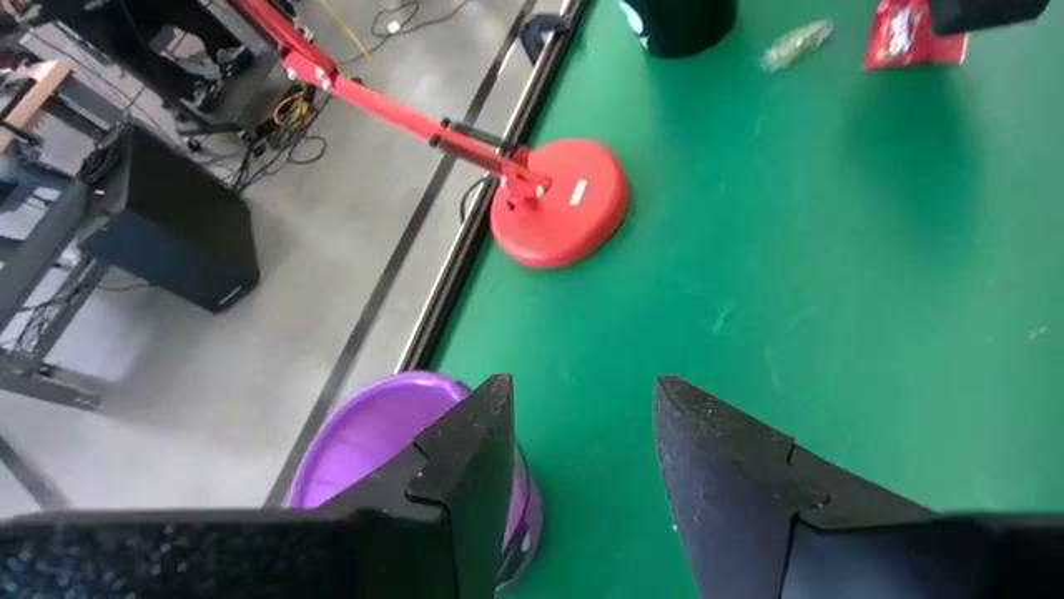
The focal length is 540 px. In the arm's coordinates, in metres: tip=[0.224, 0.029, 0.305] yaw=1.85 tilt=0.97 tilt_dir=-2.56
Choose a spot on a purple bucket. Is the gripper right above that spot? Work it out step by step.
Purple bucket: pixel (374, 425)
Where the gripper would land: (740, 563)
Error right in the picture ≈ -0.234 m
Error up in the picture ≈ 0.094 m
Picture right, in the arm's axes = (cos(yaw), sin(yaw)) = (cos(1.85), sin(1.85)) = (-0.276, 0.961)
Picture up, in the arm's axes = (-sin(yaw), cos(yaw)) = (-0.961, -0.276)
Move = error right × picture right + error up × picture up = -0.234 × (-0.276, 0.961) + 0.094 × (-0.961, -0.276) = (-0.026, -0.251) m
Goal = tip + move = (0.224, 0.029) + (-0.026, -0.251) = (0.198, -0.222) m
Distance to move = √((-0.026)² + (-0.251)²) = 0.252 m
Lined up (within 0.02 m)? 0.252 ≥ 0.02, so no
